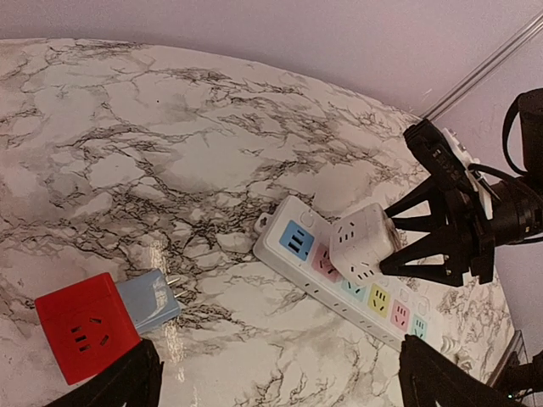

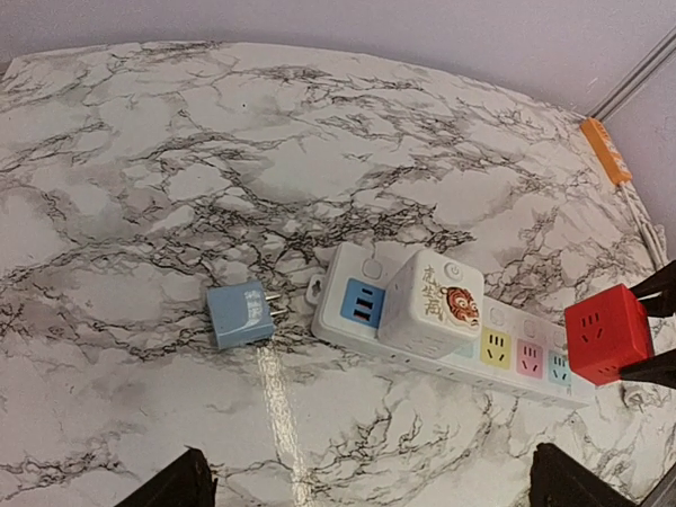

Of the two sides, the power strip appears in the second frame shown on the right.
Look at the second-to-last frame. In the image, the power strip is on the right.
